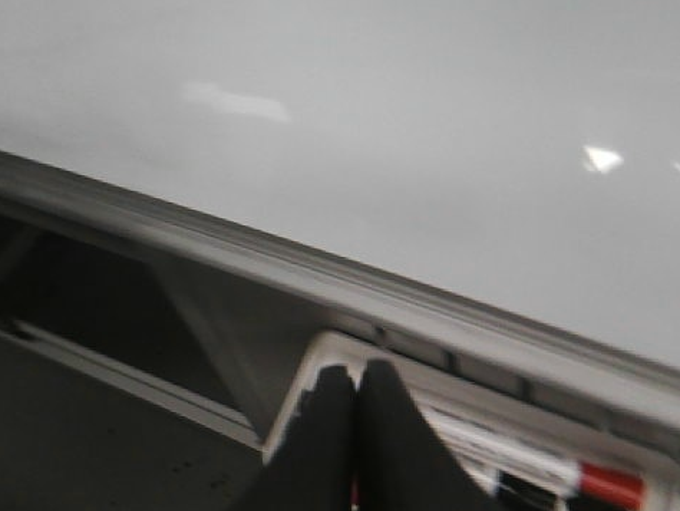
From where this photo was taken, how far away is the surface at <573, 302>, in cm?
22.4 cm.
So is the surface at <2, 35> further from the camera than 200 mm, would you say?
Yep.
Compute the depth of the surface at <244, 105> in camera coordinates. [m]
0.262 m.
